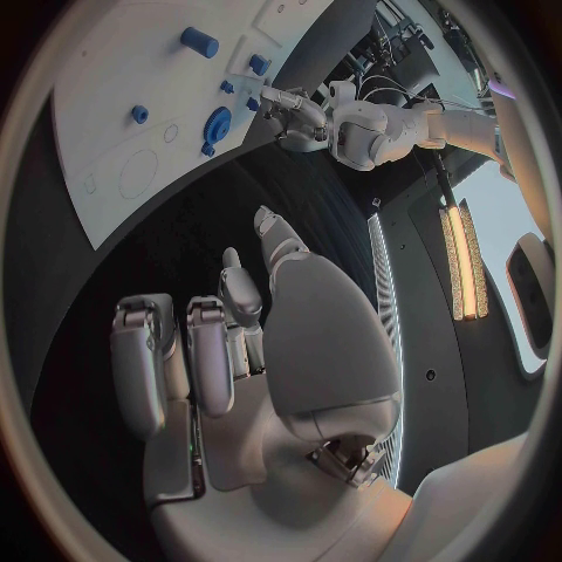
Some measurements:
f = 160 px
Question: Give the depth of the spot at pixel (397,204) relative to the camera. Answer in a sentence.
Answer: From where the picture was taken, the spot at pixel (397,204) is about 214.5 centimetres away.

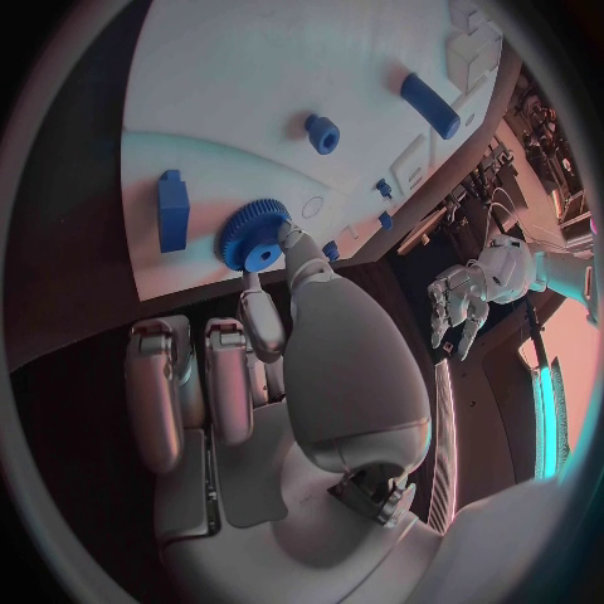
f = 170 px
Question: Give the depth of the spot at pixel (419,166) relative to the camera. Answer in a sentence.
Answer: From where the picture was taken, the spot at pixel (419,166) is about 16.3 centimetres away.

